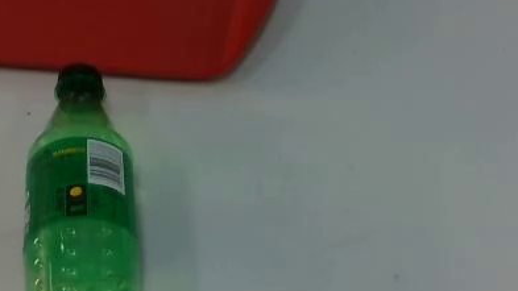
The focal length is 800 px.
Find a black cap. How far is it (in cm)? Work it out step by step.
Pixel: (78, 80)
Edge pixels: (58, 81), (102, 82)
Size in the image = sqrt((102 - 58)**2 + (82 - 81)**2) = 44 px
True size ~ 2.8 cm
Depth = focal length * true size / size in the image = 800 * 2.8 / 44 = 50.9 cm
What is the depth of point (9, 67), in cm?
58.9
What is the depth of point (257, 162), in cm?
52.5
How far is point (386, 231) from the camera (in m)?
0.487
